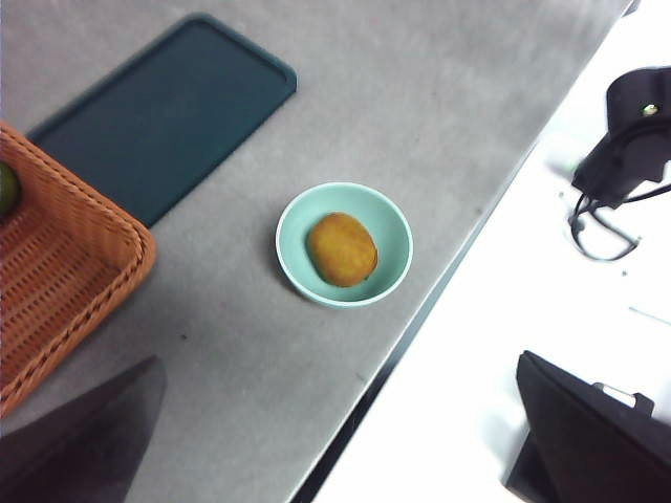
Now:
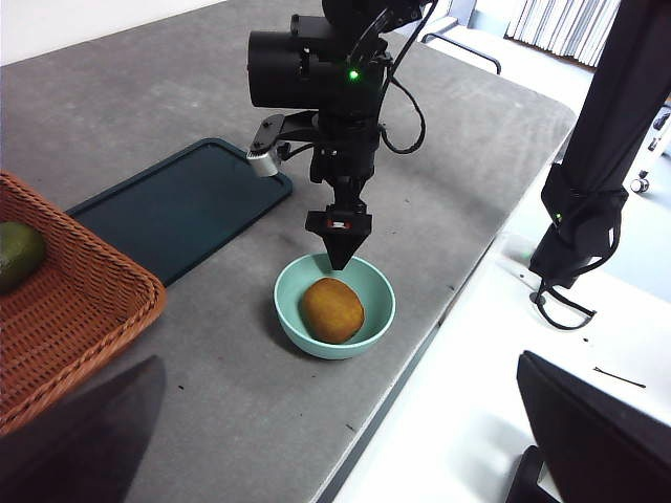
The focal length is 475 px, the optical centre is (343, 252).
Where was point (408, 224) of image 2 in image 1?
[434, 129]
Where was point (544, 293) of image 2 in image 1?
[585, 215]
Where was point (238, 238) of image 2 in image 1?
[235, 154]
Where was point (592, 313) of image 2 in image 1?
[637, 240]
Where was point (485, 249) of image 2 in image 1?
[523, 160]
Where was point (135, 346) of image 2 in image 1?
[132, 292]
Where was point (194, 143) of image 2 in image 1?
[177, 21]
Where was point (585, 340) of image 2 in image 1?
[624, 273]
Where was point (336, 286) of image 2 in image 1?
[346, 224]
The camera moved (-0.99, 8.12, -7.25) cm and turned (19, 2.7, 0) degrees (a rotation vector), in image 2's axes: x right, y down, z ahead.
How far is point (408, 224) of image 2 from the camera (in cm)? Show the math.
Match in image 1: (434, 129)
Lens distortion: small
Without the rotation = (434, 129) rotated by (-19, -2.7, 0) degrees = (409, 290)
Parallax in y = 290 - 224 = 66 px
Pixels from centre = 290 - 252 = 38 px
Depth = (focal length * move down - pixels from centre * move ahead) / parallax = (475 * 8.12 - 38 * (-7.25)) / 66 = (3857 - (-275.5)) / 66 = 4132.5 / 66 = 62.6 cm
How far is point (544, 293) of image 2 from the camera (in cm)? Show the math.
Match in image 1: (585, 215)
Lens distortion: small
Without the rotation = (585, 215) rotated by (-19, -2.7, 0) degrees = (564, 374)
Parallax in y = 374 - 293 = 81 px
Pixels from centre = 374 - 252 = 122 px
Depth = (focal length * move down - pixels from centre * move ahead) / parallax = (475 * 8.12 - 122 * (-7.25)) / 81 = (3857 - (-884.5)) / 81 = 4741.5 / 81 = 58.5 cm
